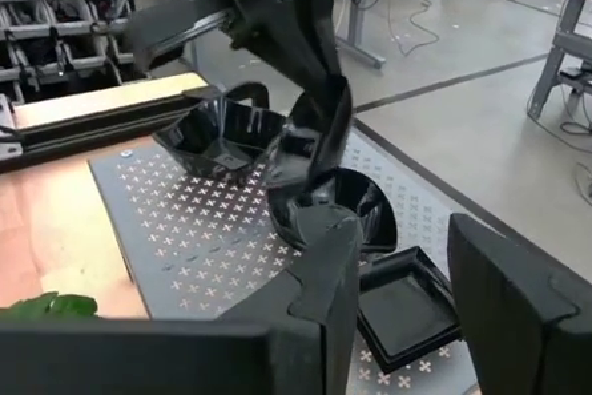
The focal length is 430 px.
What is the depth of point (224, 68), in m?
2.823
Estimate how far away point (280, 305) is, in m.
0.062
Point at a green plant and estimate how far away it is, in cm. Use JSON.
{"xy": [51, 306], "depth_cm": 27.3}
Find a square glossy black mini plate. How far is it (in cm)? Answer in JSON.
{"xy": [407, 323], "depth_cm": 25.2}
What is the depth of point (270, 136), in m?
0.384
